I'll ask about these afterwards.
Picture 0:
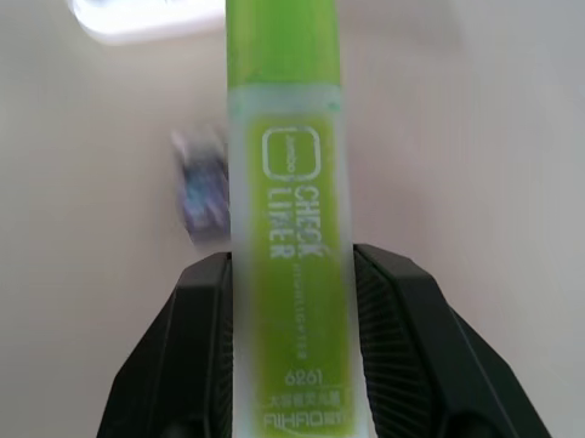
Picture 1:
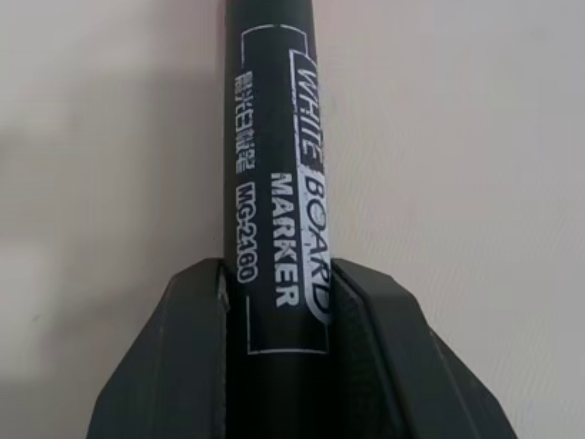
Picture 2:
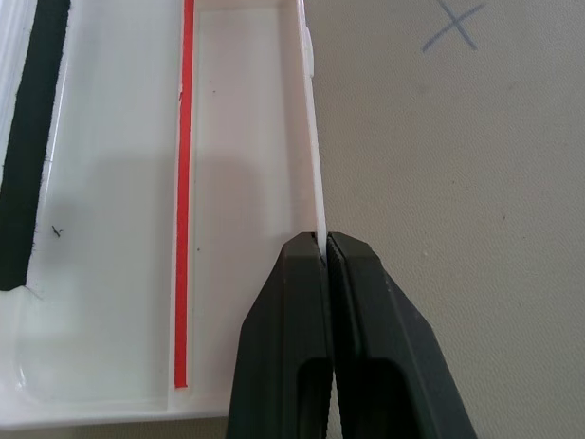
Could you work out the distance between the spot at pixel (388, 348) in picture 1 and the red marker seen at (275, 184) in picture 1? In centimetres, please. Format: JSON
{"result_cm": 3.6}
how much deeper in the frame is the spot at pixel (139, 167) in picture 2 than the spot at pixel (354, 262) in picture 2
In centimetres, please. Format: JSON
{"result_cm": 4.6}
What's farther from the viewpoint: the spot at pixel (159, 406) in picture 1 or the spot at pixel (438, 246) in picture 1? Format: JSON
{"result": "spot at pixel (438, 246) in picture 1"}
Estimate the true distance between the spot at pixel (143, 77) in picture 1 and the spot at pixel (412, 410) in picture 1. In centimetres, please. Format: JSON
{"result_cm": 9.3}
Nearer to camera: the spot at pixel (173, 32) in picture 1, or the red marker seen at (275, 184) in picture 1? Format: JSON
{"result": "red marker seen at (275, 184) in picture 1"}
